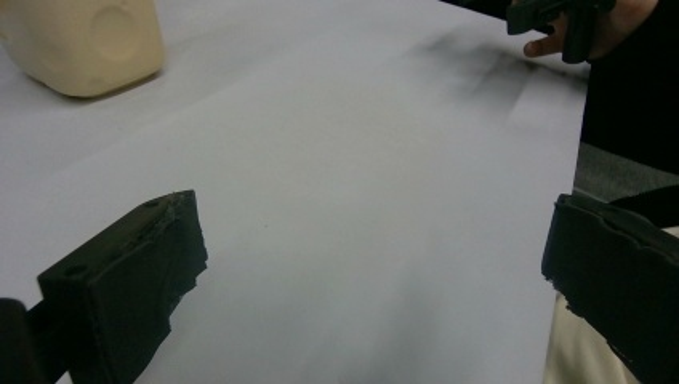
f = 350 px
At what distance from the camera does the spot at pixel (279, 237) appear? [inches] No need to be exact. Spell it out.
seven inches
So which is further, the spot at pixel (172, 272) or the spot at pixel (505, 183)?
the spot at pixel (505, 183)
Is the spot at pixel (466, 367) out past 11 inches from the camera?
no
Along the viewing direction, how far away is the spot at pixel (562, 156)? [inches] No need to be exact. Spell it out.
eleven inches
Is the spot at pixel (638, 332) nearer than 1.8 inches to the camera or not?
no
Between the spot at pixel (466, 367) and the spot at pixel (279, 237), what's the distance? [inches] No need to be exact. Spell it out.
four inches
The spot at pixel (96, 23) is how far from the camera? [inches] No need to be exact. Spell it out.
nine inches
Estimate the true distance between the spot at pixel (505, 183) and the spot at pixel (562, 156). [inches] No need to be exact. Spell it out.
three inches
